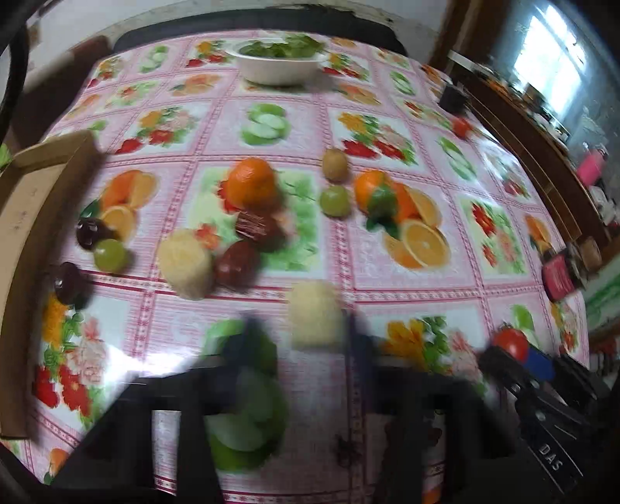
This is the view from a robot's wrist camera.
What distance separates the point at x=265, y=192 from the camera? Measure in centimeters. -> About 14.8 centimeters.
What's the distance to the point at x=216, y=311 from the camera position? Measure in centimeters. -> Roughly 12.9 centimeters from the viewpoint.
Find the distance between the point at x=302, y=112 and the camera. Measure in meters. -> 0.244 meters.
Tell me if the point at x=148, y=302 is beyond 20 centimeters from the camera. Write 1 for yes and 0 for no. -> 0
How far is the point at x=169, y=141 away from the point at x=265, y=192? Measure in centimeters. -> Straight line: 14.3 centimeters.
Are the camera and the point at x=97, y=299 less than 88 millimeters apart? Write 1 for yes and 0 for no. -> 0
